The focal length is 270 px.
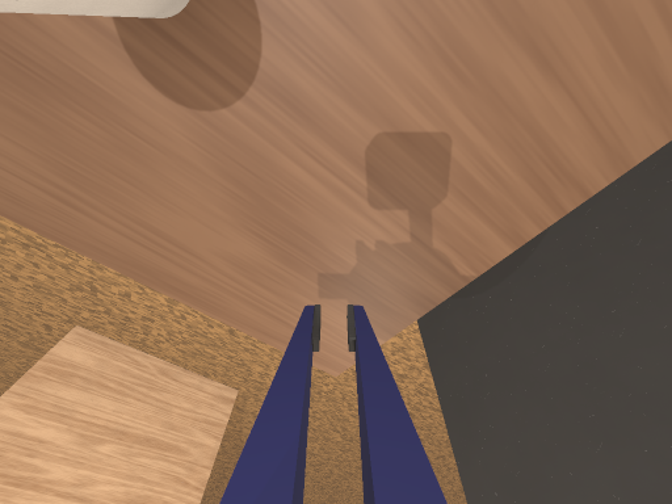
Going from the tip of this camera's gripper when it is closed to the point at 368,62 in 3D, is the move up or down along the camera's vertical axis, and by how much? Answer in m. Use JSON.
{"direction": "up", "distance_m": 0.127}

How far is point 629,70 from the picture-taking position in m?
0.150

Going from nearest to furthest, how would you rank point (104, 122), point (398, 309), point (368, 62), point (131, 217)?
1. point (368, 62)
2. point (104, 122)
3. point (131, 217)
4. point (398, 309)

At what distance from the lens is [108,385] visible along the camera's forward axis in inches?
47.72

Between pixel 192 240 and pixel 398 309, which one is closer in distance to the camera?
pixel 192 240

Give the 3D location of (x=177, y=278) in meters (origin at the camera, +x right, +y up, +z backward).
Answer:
(-0.143, -0.024, -0.246)

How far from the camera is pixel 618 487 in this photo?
25.1 cm

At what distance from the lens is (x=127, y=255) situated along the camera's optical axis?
0.233 metres

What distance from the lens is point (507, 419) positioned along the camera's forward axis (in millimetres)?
352

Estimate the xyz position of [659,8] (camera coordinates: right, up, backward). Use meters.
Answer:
(0.161, 0.121, -0.135)

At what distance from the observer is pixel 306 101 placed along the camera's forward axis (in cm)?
16.4

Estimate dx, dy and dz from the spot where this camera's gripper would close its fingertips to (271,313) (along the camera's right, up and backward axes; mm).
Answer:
(-63, -39, -168)

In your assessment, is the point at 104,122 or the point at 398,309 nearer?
the point at 104,122

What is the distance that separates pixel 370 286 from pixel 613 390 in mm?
291

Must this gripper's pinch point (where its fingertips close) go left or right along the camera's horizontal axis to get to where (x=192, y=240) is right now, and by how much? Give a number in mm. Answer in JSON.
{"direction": "left", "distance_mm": 117}

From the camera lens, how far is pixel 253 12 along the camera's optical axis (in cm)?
14.2

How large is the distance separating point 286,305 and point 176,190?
13.3 cm

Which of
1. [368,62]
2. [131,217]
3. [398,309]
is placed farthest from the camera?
[398,309]

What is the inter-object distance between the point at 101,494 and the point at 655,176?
5.736 ft

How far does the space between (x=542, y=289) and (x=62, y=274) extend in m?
1.597

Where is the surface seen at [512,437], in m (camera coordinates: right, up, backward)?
(0.219, -0.230, -0.337)

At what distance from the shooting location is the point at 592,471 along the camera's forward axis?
0.269 metres

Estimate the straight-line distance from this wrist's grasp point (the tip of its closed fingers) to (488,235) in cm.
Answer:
16.7

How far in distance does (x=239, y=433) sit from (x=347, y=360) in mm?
2042

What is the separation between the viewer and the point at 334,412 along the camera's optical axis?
166.0 cm

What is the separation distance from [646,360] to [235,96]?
0.449 meters
